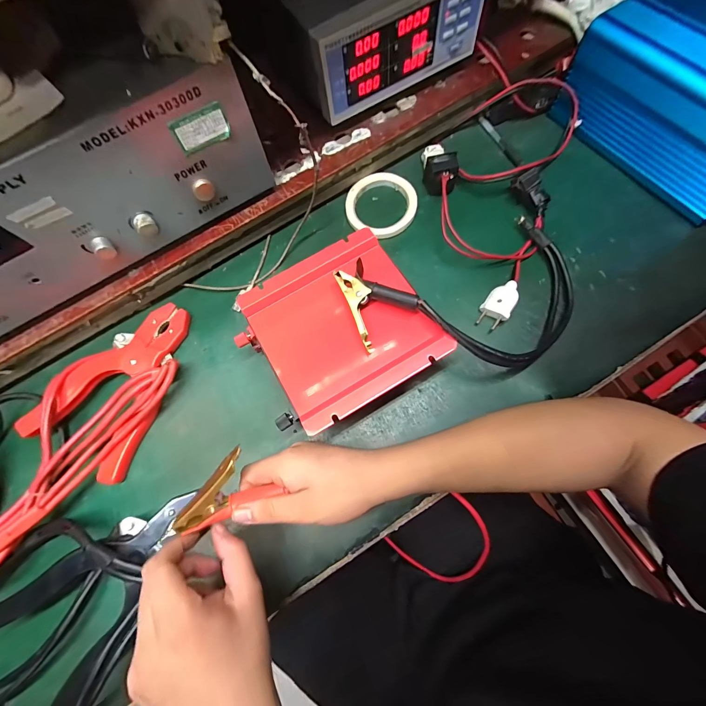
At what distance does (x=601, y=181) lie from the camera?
1.385 feet

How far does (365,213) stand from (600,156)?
0.324 m

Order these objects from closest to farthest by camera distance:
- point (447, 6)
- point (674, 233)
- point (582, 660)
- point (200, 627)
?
point (200, 627) → point (582, 660) → point (447, 6) → point (674, 233)

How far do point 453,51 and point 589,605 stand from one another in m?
0.625

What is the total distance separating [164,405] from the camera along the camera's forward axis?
388 millimetres

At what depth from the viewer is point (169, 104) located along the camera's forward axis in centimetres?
26.7

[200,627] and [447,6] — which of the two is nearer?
[200,627]

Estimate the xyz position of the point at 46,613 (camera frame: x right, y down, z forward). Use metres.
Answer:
(-0.306, 0.260, 0.322)

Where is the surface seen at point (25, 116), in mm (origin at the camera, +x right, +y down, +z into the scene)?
(-258, -187, 255)

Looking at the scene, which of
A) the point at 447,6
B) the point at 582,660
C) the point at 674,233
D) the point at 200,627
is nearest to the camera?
the point at 200,627

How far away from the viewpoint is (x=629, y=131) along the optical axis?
399mm

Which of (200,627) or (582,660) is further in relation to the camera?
(582,660)

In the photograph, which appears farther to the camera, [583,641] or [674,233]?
[674,233]

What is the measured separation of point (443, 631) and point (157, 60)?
0.638 metres

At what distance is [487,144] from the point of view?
47.2 centimetres

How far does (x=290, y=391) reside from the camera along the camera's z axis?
31.9 centimetres

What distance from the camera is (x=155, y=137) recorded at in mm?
280

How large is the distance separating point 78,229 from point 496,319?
1.449 feet

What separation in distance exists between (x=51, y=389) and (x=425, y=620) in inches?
20.40

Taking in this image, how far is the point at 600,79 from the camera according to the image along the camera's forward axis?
39.3cm

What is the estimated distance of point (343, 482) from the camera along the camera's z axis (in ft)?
0.904

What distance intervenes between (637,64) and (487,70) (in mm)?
162

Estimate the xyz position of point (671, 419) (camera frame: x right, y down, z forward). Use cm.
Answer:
(27.1, 5.7, 27.5)
